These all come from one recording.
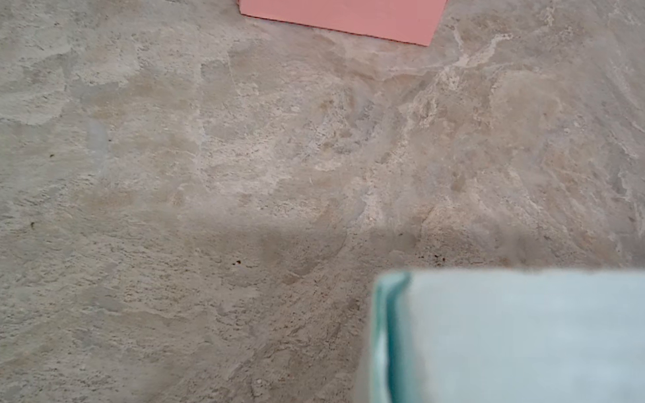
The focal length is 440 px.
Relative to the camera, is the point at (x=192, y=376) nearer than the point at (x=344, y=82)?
yes
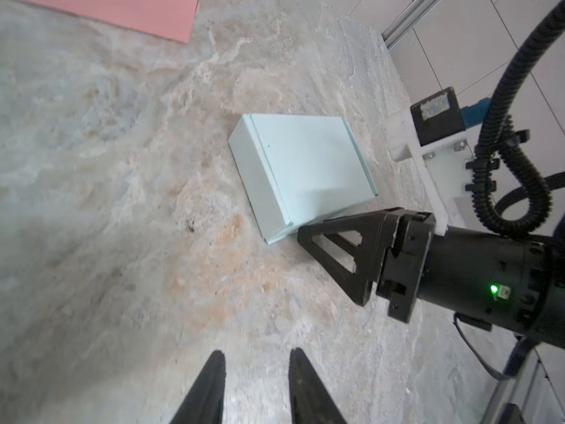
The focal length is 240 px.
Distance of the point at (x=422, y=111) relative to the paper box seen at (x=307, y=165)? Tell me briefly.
9.8 centimeters
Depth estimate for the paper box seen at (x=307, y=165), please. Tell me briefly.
I'd estimate 24.2 centimeters.
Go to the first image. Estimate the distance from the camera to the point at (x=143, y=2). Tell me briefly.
31.6 centimeters.
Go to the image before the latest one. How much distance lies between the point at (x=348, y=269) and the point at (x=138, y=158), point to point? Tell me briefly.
Straight line: 12.2 centimeters.
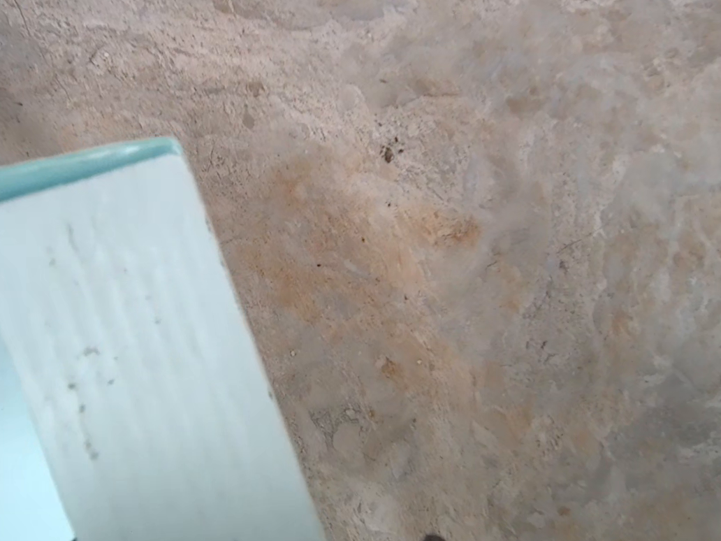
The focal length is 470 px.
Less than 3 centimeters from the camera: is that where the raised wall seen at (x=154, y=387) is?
no
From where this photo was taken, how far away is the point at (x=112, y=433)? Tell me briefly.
I'd say 6.8 centimeters.
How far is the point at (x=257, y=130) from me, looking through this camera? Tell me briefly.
Roughly 19.1 centimeters.
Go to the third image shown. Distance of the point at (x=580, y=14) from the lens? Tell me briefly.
The depth is 24.8 centimeters.
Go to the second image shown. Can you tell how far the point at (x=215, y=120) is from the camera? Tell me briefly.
That's 24.5 centimeters.
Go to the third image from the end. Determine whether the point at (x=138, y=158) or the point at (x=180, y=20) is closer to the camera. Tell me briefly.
The closer one is the point at (x=138, y=158).
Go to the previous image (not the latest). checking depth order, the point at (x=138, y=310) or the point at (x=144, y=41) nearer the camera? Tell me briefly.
The point at (x=138, y=310) is in front.
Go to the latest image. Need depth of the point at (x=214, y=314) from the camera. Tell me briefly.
Approximately 7.9 centimeters.
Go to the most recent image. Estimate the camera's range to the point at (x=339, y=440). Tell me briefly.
The camera is 19.0 centimeters from the point at (x=339, y=440).
